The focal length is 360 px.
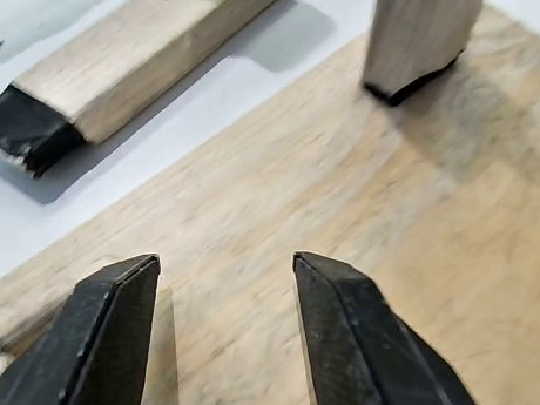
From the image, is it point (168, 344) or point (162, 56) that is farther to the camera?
point (162, 56)

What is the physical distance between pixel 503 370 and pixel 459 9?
0.110 metres

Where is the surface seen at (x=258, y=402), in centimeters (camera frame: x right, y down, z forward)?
(-0.3, 5.4, 9.2)

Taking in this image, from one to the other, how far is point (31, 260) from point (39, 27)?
14.5cm

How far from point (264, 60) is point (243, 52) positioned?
12 mm

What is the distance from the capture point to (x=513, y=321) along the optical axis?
10.7 cm

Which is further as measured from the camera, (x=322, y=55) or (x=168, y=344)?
(x=322, y=55)

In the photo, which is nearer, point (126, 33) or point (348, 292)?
point (348, 292)

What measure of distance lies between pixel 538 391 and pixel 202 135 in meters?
0.141

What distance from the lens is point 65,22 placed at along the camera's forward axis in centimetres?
19.4

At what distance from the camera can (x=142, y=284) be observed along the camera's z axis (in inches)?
3.21

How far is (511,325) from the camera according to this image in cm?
10.7

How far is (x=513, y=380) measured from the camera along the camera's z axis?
0.325ft

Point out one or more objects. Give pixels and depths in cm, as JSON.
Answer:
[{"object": "board", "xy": [328, 233], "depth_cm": 12.1}]

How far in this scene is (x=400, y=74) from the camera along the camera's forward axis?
0.140m

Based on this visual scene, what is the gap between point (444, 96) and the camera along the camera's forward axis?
15.1cm

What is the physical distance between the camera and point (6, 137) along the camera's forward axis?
129mm

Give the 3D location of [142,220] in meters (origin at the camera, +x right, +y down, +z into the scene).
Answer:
(-0.045, 0.006, 0.122)
